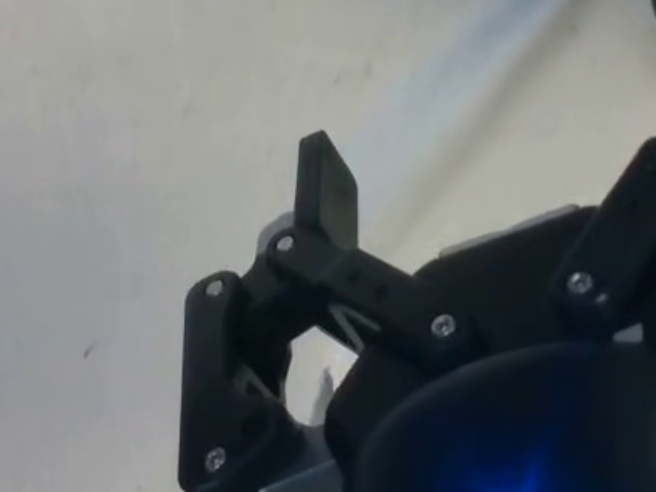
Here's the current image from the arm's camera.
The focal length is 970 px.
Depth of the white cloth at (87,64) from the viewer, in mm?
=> Around 522 mm
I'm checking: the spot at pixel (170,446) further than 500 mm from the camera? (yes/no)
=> Yes
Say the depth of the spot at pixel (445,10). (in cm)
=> Around 52.9 cm
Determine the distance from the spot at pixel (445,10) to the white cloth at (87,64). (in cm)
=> Around 19.4 cm
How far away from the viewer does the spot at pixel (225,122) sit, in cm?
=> Around 54.9 cm
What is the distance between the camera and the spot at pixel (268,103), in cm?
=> Around 54.6 cm
